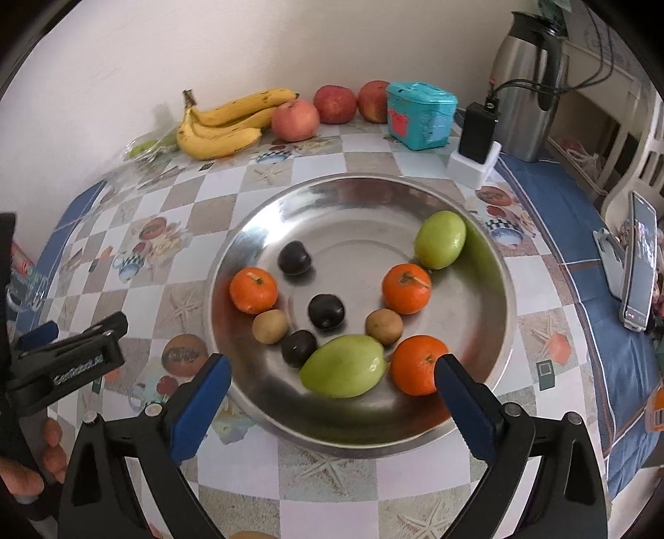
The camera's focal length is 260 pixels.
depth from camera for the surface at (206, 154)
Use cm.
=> 33.4 centimeters
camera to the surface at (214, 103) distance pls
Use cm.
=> 37.4 centimeters
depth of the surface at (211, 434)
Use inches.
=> 6.0 inches
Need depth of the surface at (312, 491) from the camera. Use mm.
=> 128 millimeters
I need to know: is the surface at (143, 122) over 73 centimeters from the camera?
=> no
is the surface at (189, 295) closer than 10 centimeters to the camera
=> no
